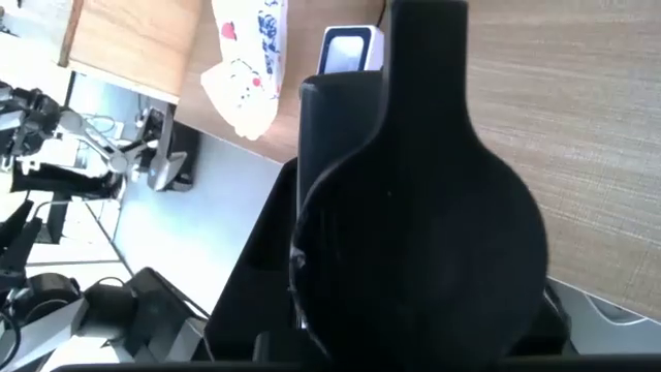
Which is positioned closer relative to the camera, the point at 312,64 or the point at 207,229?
the point at 312,64

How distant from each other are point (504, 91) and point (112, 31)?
849 millimetres

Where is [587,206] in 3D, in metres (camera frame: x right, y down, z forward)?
(0.238, 0.020, 0.312)

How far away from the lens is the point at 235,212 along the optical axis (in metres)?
1.809

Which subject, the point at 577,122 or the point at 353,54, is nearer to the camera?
the point at 577,122

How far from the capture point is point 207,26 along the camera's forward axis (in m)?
0.891

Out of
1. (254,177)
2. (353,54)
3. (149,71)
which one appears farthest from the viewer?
(254,177)

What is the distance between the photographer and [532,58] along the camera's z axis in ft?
1.198

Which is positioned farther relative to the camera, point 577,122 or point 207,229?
point 207,229

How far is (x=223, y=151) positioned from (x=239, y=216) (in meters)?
0.437

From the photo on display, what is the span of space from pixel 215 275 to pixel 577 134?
181.4 cm

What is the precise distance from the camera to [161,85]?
89.7cm

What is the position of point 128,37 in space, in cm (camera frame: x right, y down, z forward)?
(-48.5, -35.3, 80.8)

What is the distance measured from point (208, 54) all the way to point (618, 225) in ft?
2.873

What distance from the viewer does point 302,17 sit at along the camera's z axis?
63.3 centimetres

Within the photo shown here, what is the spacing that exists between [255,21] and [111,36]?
18.42 inches

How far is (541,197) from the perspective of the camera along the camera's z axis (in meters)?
0.336

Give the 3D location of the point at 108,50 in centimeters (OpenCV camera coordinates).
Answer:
(-52.3, -31.7, 79.3)

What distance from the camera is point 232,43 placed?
53.0cm

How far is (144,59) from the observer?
84.7 centimetres

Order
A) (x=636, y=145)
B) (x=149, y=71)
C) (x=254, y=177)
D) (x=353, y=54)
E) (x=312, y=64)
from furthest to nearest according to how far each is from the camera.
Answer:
(x=254, y=177) > (x=149, y=71) > (x=312, y=64) > (x=353, y=54) > (x=636, y=145)

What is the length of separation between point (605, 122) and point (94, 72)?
3.137 ft

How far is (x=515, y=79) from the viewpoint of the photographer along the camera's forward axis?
0.372 meters
